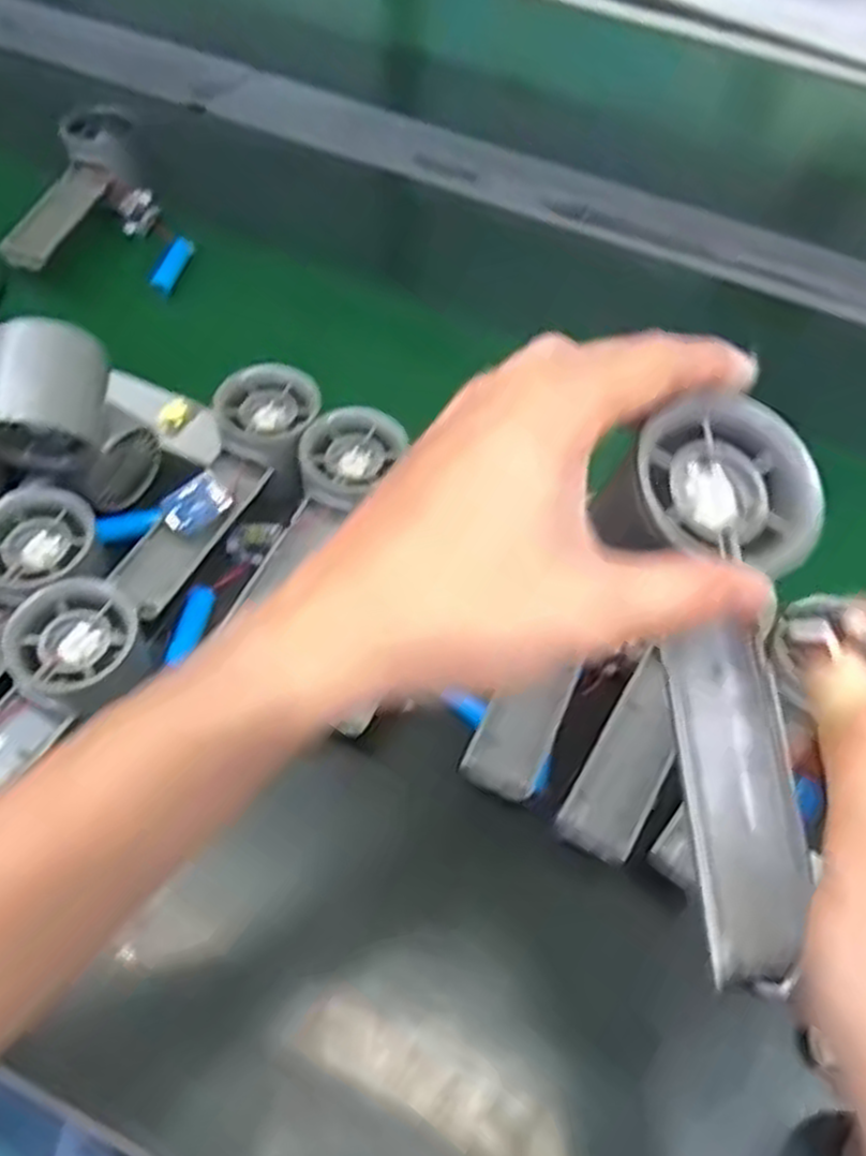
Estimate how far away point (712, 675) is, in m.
0.228
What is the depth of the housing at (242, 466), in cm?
46.1
